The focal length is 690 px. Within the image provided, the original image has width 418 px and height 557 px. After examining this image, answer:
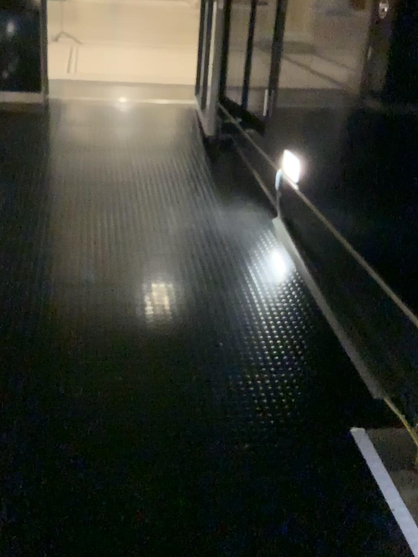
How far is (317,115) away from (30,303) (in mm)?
1733

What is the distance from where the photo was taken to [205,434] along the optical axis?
2254 millimetres

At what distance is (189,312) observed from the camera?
290 centimetres

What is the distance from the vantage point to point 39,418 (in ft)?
7.40

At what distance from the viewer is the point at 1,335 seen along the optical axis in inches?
104

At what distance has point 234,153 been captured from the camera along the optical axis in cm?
482

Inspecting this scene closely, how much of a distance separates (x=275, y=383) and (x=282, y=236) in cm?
126

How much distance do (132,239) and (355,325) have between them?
1230mm

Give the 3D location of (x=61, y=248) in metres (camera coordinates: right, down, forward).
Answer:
(-0.71, -0.14, 3.30)

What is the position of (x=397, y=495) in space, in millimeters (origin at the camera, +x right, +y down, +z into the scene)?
(589, 675, 2236)

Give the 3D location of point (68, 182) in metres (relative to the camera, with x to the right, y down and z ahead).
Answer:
(-0.85, -0.58, 4.07)

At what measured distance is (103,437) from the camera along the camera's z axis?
2195 millimetres

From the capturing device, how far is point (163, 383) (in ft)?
8.11

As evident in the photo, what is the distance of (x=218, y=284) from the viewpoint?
3.13m

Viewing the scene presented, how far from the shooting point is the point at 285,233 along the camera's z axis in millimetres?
3654
